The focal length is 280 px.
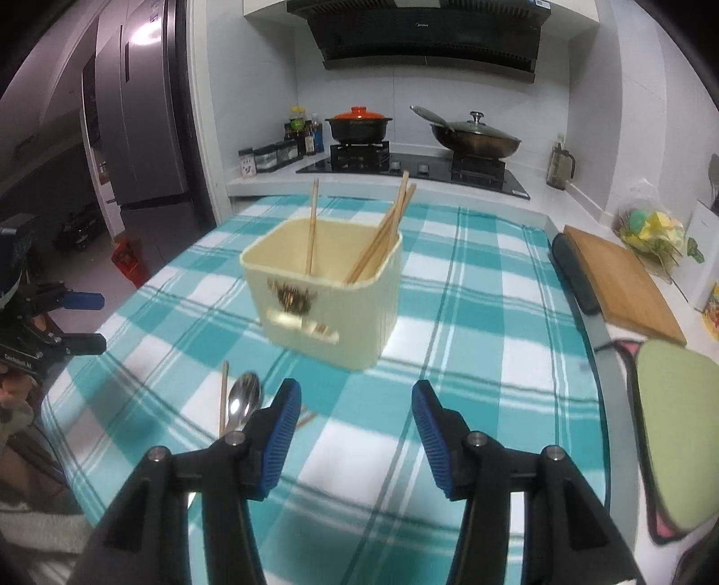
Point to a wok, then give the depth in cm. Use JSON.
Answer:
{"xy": [473, 137], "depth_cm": 65.0}

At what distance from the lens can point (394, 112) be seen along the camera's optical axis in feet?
3.22

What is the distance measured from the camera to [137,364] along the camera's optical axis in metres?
0.33

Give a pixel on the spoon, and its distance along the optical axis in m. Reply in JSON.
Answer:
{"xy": [243, 403], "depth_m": 0.268}

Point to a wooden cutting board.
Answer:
(624,284)

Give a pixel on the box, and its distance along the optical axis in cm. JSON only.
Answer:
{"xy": [324, 293], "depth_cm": 24.9}

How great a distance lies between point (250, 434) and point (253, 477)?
0.70 inches

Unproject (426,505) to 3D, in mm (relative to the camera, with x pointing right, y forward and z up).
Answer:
(64, 197, -174)

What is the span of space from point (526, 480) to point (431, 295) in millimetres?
365

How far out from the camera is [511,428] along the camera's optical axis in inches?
9.57

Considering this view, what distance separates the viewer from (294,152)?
101.6cm

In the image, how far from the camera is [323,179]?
75.7cm

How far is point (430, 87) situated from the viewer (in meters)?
0.85

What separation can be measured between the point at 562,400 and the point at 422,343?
7.96 inches

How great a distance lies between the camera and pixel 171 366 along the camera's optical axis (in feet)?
1.07

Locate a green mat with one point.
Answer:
(673, 428)

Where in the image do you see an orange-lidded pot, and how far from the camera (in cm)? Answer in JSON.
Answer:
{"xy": [357, 124], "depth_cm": 79.1}

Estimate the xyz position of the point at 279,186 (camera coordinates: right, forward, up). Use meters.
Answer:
(-0.237, 0.786, 0.394)

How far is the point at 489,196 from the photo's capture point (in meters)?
0.63

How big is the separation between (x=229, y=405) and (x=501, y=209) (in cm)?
71.2

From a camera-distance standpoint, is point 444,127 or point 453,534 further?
point 444,127

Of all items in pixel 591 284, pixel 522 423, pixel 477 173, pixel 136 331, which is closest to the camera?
pixel 522 423

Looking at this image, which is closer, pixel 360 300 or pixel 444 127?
pixel 360 300
